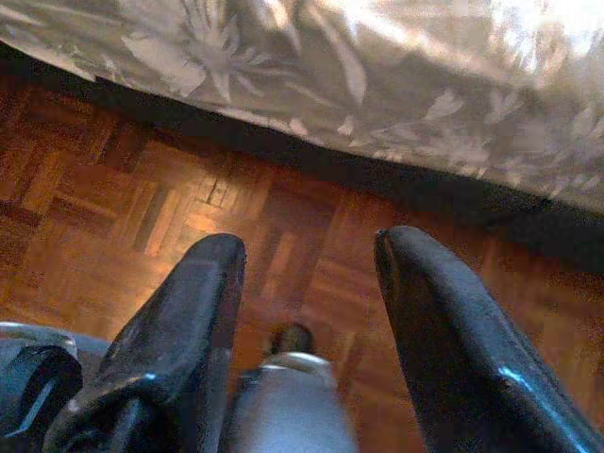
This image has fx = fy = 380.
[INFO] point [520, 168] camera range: 425 mm
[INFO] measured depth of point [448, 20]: 299 mm
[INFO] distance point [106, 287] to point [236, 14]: 543 mm
